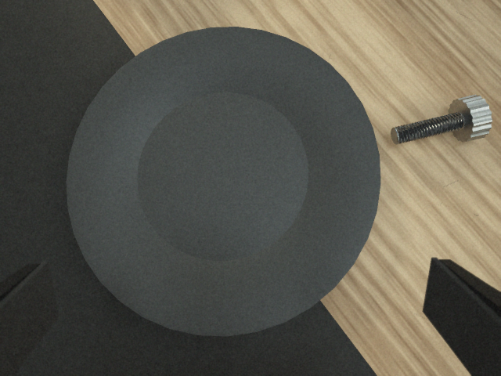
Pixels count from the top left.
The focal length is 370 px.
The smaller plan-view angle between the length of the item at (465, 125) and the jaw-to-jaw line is 12°.
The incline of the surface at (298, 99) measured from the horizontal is 19°.
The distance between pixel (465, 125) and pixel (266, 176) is 5.2 inches.
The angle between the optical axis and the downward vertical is 12°.
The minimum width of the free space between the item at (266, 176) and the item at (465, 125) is 0.5 inches.
